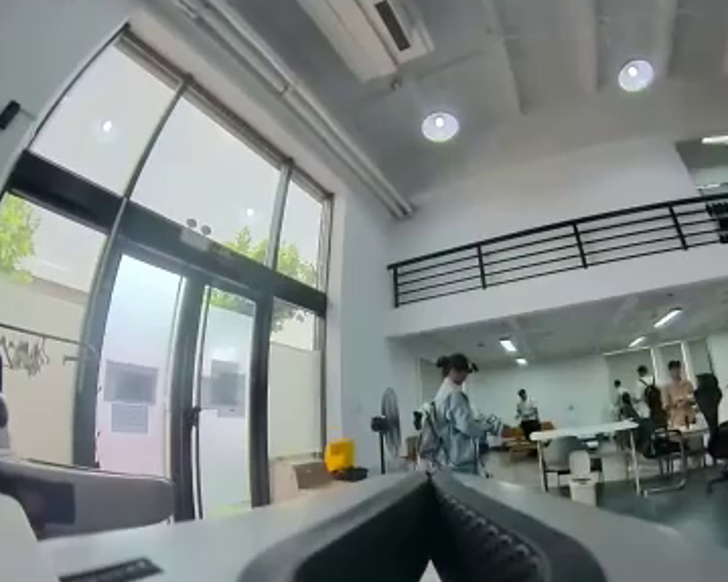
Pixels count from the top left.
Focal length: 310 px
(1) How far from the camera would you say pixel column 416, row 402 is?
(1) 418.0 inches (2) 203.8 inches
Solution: (2)
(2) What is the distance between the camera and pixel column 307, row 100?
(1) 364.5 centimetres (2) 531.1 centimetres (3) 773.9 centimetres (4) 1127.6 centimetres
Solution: (1)
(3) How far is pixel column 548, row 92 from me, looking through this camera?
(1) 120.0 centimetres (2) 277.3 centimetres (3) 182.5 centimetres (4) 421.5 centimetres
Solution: (4)
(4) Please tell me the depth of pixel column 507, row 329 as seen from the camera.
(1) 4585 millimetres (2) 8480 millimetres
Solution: (1)
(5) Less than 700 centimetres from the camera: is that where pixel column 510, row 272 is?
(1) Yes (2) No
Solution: (1)
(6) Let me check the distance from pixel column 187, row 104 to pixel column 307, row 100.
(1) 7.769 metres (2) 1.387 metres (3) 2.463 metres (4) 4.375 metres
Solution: (2)
